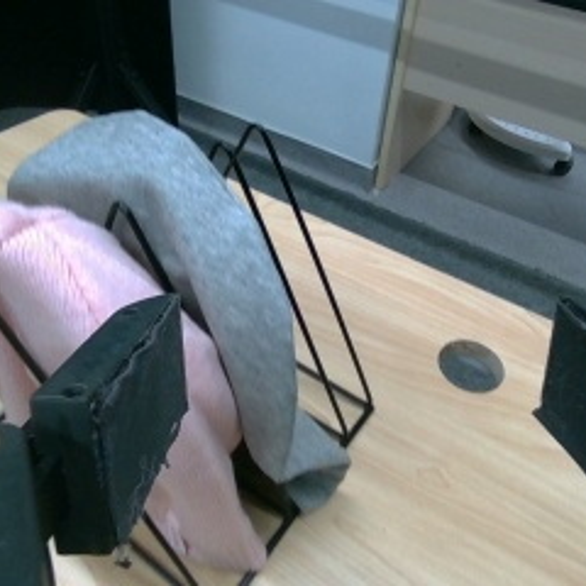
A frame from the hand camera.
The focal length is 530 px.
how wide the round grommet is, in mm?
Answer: Approx. 49 mm
